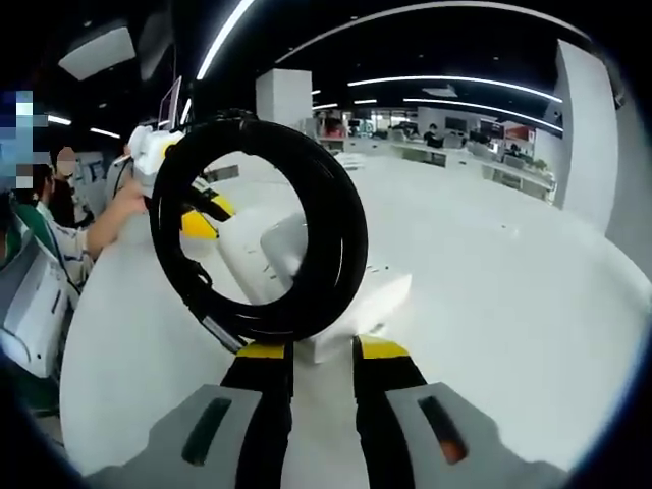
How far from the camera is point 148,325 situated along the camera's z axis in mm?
124

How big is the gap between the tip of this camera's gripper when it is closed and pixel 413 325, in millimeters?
54

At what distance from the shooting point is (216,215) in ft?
0.847

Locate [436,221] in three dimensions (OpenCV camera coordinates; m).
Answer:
(0.180, -0.035, 0.311)

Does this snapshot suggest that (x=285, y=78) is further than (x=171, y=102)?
Yes

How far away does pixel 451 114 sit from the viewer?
3.674 m

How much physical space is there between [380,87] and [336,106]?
4.171 feet

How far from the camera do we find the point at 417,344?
123 millimetres

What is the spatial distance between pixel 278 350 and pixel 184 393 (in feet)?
0.244

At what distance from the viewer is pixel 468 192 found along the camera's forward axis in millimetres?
509

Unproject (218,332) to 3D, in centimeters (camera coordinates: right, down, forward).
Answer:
(-4.9, 4.2, 8.6)

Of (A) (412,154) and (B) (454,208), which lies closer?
(B) (454,208)

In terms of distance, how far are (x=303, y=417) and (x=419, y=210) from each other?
1.164ft

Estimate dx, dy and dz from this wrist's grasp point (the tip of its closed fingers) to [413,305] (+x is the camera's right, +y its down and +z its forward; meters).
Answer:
(0.060, -0.006, 0.029)

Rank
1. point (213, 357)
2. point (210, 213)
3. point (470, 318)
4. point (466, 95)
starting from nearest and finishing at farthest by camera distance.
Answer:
point (213, 357) < point (470, 318) < point (210, 213) < point (466, 95)

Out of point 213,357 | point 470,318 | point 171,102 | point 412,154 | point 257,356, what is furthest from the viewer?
point 412,154

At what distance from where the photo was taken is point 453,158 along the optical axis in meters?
1.824

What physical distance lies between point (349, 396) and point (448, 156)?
2410mm

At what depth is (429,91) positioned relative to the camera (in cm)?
376.8

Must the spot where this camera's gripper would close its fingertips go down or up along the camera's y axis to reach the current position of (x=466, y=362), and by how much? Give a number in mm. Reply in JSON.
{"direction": "down", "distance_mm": 24}

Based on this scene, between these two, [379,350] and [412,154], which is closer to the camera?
[379,350]

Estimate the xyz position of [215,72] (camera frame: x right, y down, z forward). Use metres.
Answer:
(-2.417, -3.795, 3.193)

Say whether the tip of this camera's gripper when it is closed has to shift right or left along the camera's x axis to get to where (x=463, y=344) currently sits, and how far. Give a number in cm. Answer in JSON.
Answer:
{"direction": "right", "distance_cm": 8.7}

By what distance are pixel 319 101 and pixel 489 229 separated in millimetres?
5961

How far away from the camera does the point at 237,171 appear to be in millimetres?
1951

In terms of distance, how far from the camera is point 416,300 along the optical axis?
0.161m

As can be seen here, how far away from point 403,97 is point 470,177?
191.57 inches
